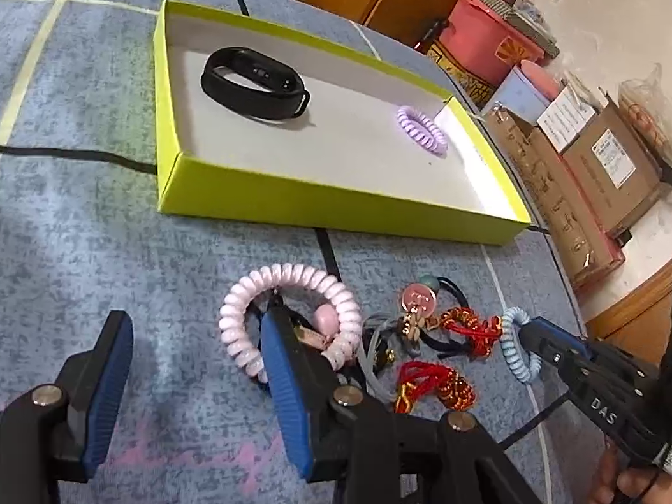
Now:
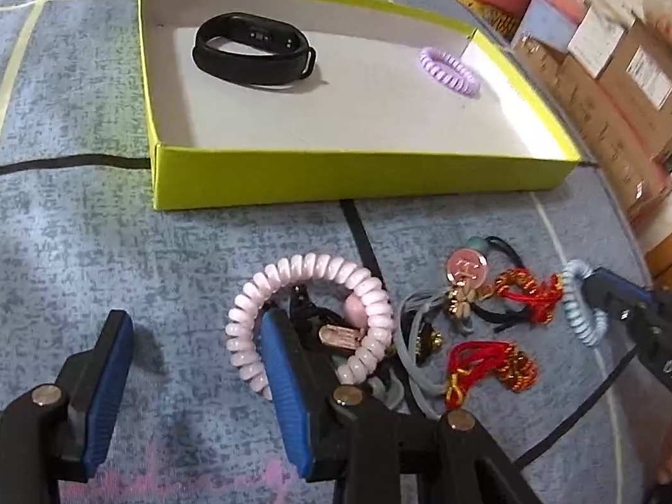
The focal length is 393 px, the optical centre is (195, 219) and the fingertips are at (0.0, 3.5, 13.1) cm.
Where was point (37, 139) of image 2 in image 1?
[54, 129]
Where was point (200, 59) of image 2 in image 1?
[207, 84]
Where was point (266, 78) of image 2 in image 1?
[263, 111]
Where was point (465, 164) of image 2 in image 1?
[427, 211]
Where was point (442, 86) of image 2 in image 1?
[414, 143]
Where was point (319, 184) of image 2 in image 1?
[301, 211]
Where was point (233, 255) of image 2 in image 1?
[223, 260]
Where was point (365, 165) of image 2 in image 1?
[342, 200]
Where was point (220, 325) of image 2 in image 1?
[210, 318]
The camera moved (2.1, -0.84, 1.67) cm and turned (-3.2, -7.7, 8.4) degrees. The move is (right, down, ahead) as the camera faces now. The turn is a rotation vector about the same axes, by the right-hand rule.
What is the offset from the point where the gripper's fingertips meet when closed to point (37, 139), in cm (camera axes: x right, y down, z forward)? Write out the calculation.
In image 1: (54, 129)
Lens distortion: small
Without the rotation = (54, 129) rotated by (3.2, 7.7, -8.4) degrees = (97, 127)
Shift in x = 97 - 37 = 60 px
Pixels from centre = 97 - 195 = -98 px
Depth = (focal length * move right - pixels from centre * move ahead) / shift = (393 * 2.1 - (-98) * 1.67) / 60 = (825.3 - (-163.66)) / 60 = 988.96 / 60 = 16.5 cm
Right of the camera ~ -7.1 cm
Down from the camera ~ -3.6 cm
From the fingertips = (right, down, depth) - fingertips = (-7.1, -3.6, 16.5) - (0.0, 3.5, 13.1) = (-7.1, -7.1, 3.4) cm
Would closing now pinch that exact spot? no
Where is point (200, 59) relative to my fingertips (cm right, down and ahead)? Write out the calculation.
In image 1: (207, 84)
Lens distortion: small
Without the rotation = (207, 84) rotated by (3.2, 7.7, -8.4) degrees = (239, 53)
Shift in x = 239 - 200 = 39 px
Pixels from centre = 239 - 195 = 44 px
Depth = (focal length * move right - pixels from centre * move ahead) / shift = (393 * 2.1 - 44 * 1.67) / 39 = (825.3 - 73.48) / 39 = 751.82 / 39 = 19.3 cm
Right of the camera ~ 0.3 cm
Down from the camera ~ -8.4 cm
From the fingertips = (right, down, depth) - fingertips = (0.3, -8.4, 19.3) - (0.0, 3.5, 13.1) = (0.3, -11.9, 6.2) cm
Would closing now pinch that exact spot? no
